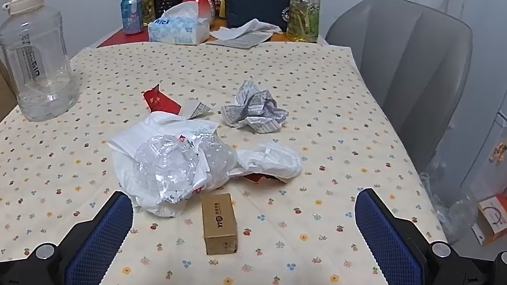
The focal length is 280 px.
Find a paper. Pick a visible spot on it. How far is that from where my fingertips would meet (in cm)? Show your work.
Where the fingertips would meet: at (242, 187), depth: about 13.1 cm
Paper: at (254, 108), depth: about 34.4 cm
Forward = object depth - fingertip depth = 34.4 - 13.1 = 21.3 cm
Right of the fingertips: about 1.5 cm
Down from the fingertips: about -4.3 cm
Straight-line distance = sqrt(forward^2 + right^2 + down^2) = sqrt(21.3^2 + 1.5^2 + (-4.3)^2) = 21.8 cm
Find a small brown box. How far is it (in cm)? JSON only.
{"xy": [219, 218], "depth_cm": 21.7}
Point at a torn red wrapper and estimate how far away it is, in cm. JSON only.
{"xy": [158, 102], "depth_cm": 41.0}
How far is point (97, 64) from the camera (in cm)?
57.3
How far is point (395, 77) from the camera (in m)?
0.711
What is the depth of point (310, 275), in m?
0.200
